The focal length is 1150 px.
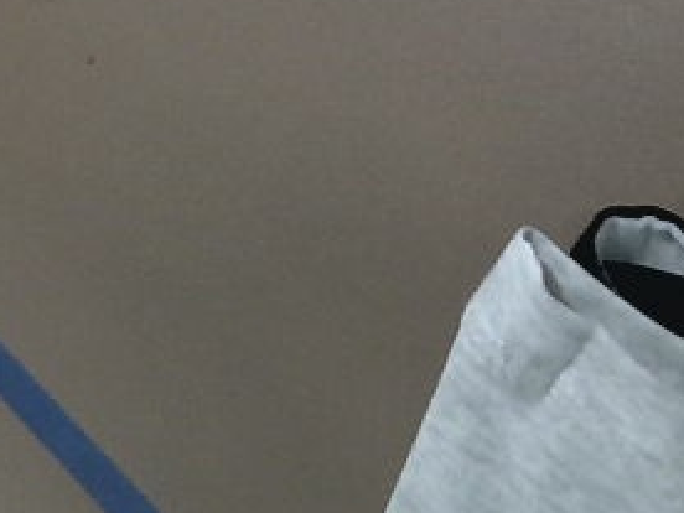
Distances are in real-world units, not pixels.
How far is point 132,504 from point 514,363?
10.8 cm

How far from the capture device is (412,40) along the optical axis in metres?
0.250

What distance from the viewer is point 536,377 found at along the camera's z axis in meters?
0.212

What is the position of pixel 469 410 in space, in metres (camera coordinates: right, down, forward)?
(0.025, 0.030, 0.221)

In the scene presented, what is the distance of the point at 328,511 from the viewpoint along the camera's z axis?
0.823 ft

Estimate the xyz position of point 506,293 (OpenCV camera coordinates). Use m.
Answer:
(0.031, 0.007, 0.213)

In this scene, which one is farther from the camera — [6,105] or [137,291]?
[6,105]

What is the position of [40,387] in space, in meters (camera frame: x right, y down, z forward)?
(-0.072, 0.032, 0.290)

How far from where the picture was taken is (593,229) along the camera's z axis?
222 mm

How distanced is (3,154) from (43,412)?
6.5cm

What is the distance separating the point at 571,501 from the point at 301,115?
0.106m

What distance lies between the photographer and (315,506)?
25.2cm

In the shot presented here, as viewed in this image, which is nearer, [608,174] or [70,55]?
[608,174]

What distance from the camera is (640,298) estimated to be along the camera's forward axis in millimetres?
215

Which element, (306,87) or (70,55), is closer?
(306,87)

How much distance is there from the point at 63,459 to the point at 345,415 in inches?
2.99

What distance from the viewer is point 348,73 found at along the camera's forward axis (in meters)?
0.257

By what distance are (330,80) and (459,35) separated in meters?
0.032

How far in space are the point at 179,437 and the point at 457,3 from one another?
11.6 centimetres

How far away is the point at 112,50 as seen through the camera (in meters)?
0.287

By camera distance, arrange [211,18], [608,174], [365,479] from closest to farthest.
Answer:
[608,174]
[365,479]
[211,18]

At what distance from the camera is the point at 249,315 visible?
26.4 centimetres

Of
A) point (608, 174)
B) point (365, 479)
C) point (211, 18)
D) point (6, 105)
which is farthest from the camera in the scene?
point (6, 105)
